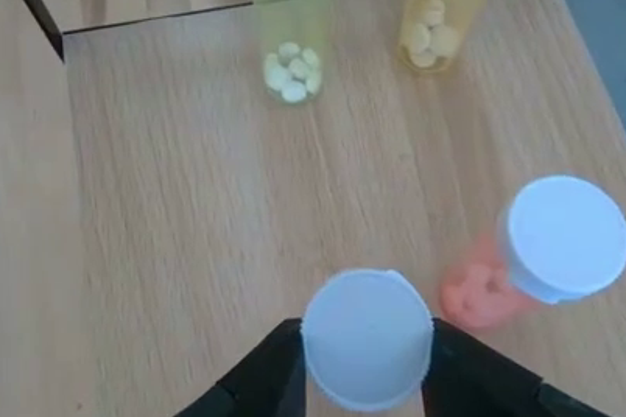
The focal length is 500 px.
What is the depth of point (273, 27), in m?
0.155
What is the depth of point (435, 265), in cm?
16.4
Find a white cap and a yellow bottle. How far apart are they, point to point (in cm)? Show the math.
White cap: pixel (366, 319), depth ≈ 9.6 cm
Yellow bottle: pixel (443, 36), depth ≈ 17.3 cm
Offset in the image plane ≈ 9.6 cm
Depth offset = 17.3 - 9.6 = 7.7 cm
Total distance = √(offset in the image plane² + depth offset²) = √(9.6² + 7.7²) = 12.3 cm
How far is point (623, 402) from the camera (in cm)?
15.2
